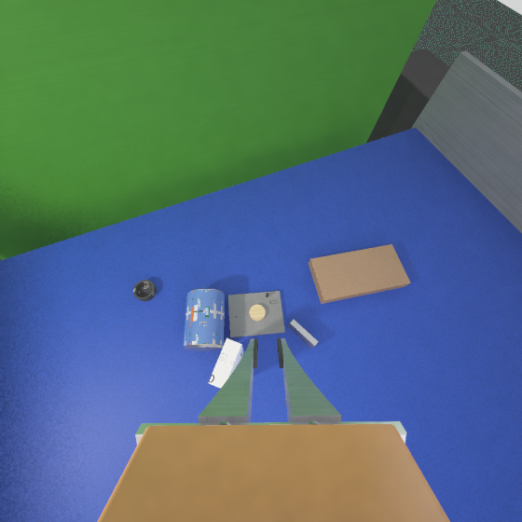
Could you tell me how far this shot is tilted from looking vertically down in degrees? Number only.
25

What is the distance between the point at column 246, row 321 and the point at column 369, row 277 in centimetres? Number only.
29

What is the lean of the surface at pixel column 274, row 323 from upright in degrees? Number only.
90

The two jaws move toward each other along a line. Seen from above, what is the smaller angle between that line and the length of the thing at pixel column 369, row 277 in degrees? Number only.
11

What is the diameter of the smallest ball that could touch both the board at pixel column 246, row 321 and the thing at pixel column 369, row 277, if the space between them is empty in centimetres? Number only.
8

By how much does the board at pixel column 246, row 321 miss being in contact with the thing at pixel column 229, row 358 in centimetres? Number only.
2

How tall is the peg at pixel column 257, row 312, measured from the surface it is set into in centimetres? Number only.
1

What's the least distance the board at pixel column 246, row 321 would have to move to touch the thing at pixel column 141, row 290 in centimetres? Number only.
16

